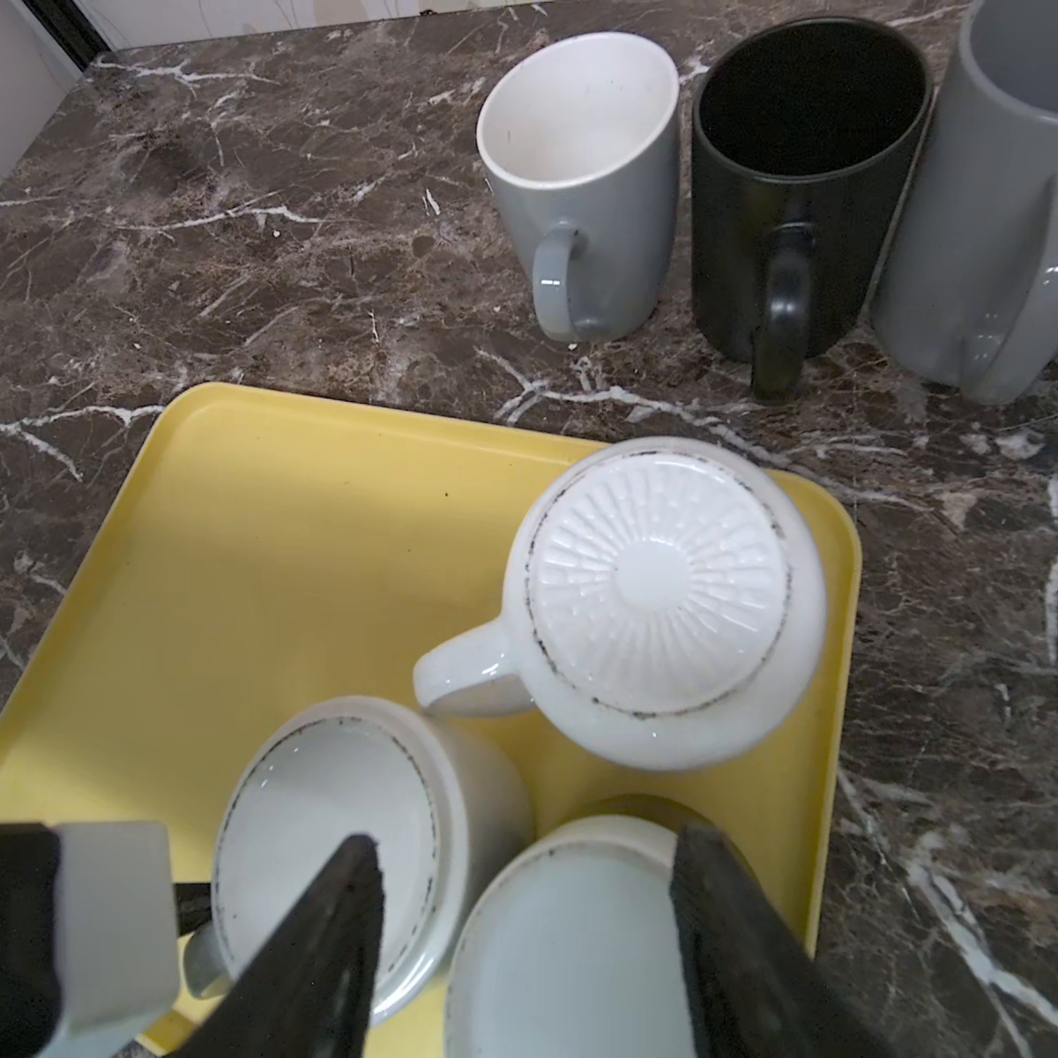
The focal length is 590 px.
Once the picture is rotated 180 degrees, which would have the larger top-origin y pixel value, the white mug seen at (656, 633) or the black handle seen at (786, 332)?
the black handle
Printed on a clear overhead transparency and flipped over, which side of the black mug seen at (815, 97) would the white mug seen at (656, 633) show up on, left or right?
right
